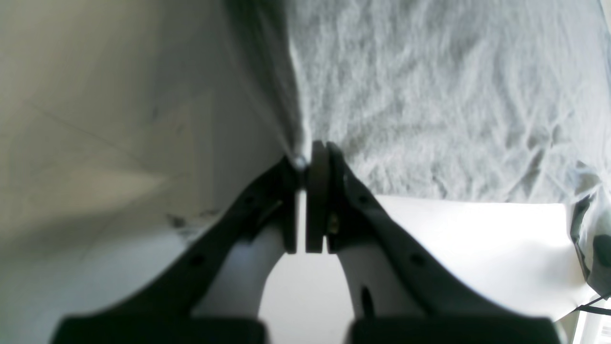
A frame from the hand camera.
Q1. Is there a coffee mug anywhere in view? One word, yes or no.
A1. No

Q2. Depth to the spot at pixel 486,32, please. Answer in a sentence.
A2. Judging by eye, the spot at pixel 486,32 is 14.0 cm from the camera.

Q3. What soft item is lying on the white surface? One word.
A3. Fabric

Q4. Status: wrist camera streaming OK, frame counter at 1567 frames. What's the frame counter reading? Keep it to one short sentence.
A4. The frame counter is at 1567 frames.

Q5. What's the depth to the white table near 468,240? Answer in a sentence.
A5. The camera sees the white table near 468,240 at a depth of 14.3 cm.

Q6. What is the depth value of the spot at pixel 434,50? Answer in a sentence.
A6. From where the picture was taken, the spot at pixel 434,50 is about 12.0 cm away.

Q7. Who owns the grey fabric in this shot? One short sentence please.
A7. The photo can't tell me who owns it.

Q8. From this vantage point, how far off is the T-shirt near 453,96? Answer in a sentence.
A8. The estimated depth of the T-shirt near 453,96 from the camera is 12.7 cm.

